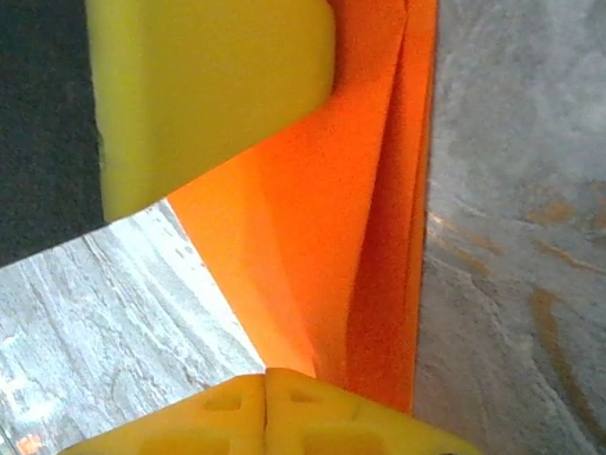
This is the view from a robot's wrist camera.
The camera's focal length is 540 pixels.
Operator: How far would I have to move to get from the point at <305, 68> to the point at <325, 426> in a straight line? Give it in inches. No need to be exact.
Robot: ~2 in
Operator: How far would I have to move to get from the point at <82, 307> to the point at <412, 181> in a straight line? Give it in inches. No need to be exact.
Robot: ~5 in
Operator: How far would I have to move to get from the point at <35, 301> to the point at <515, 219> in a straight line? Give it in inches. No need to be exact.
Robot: ~7 in
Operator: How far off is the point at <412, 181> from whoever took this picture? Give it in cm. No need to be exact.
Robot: ~8 cm
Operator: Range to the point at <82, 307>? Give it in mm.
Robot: ~172 mm
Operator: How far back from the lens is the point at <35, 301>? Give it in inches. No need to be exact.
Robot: ~8 in
